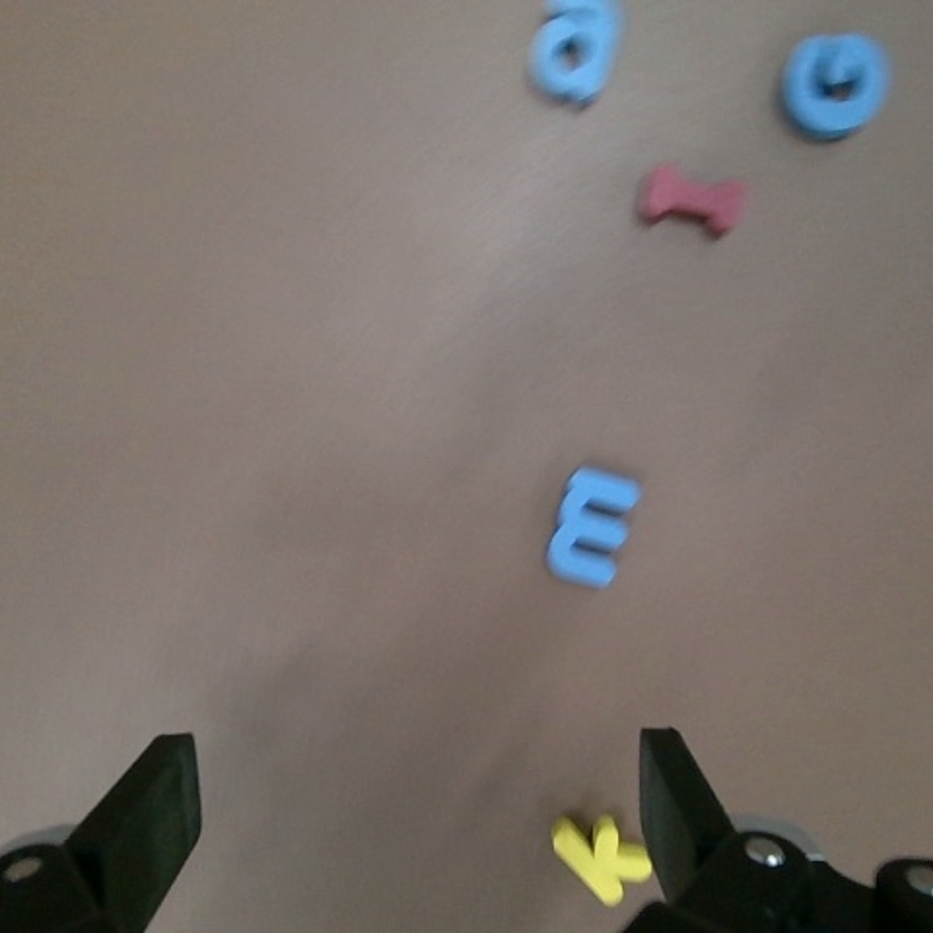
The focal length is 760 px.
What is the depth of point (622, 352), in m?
0.260
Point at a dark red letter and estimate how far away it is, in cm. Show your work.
Position in the image: (691, 201)
Edges: (641, 190), (741, 214)
Apparent size = √((741 - 641)² + (214 - 190)²) = 103 px
Physical size ≈ 3.4 cm
Distance from the camera = focal length · physical size / apparent size = 760 · 3.4 / 103 = 25.1 cm
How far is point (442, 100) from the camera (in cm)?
25.2
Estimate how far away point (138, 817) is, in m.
0.121
